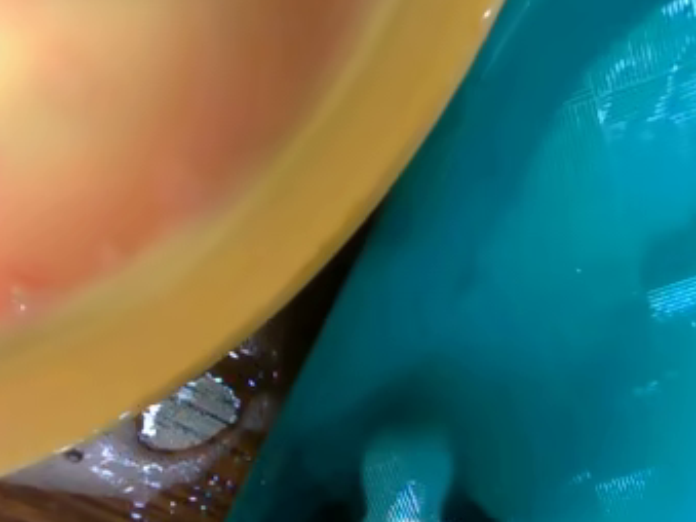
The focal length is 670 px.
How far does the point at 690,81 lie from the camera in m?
0.077

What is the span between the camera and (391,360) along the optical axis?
90 millimetres

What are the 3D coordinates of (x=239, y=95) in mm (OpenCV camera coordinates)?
(-12, -19, 80)

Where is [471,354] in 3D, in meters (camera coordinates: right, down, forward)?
(0.017, 0.013, 0.089)

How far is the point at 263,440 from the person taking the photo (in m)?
0.095

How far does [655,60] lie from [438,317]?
4.1 cm

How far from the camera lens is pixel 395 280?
8.6 cm

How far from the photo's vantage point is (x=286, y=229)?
7.7 cm

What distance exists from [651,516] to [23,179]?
3.83 inches

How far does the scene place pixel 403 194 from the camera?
8.3 cm

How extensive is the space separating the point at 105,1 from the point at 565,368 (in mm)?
72

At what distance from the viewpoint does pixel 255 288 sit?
77mm

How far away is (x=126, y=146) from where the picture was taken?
8.2 centimetres

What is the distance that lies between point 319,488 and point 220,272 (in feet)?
0.121

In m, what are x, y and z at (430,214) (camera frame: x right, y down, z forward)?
(0.010, -0.006, 0.083)

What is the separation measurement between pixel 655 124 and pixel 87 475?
92 mm

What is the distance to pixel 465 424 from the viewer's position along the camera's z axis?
92 mm
